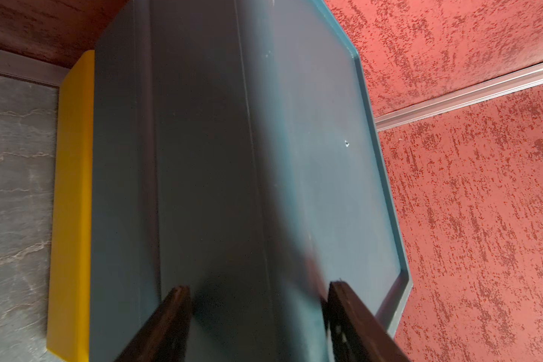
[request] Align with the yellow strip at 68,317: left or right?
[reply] It's left for the yellow strip at 68,317.
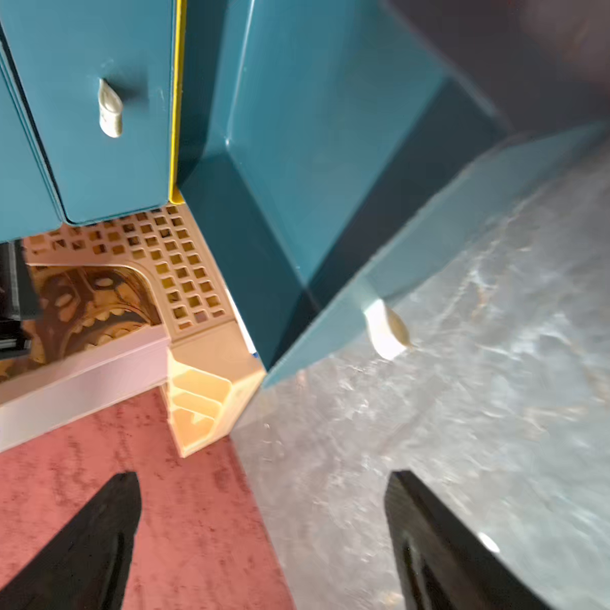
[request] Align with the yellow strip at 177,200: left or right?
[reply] It's left for the yellow strip at 177,200.
